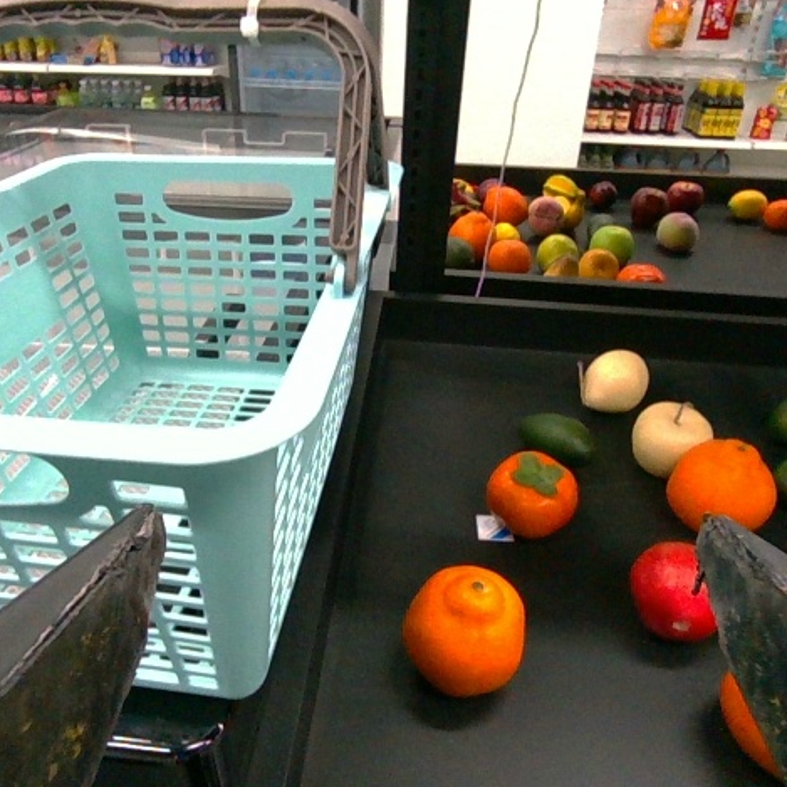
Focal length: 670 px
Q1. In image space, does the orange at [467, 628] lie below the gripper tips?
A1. yes

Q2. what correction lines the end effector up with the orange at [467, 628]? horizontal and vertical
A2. 6.1 centimeters right / 31.6 centimeters down

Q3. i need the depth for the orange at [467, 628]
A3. 47.7 centimeters

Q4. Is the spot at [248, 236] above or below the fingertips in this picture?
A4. above

